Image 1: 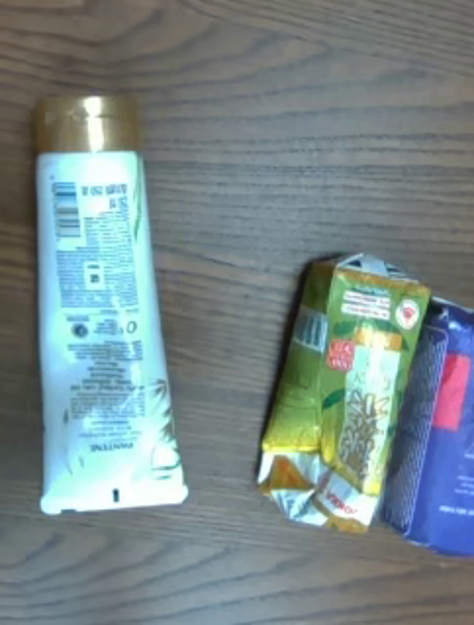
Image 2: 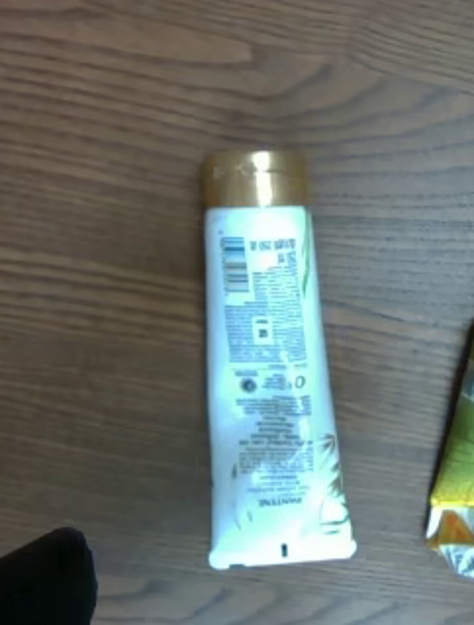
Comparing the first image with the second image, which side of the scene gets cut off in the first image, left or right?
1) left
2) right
1
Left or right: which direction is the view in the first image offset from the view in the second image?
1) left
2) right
2
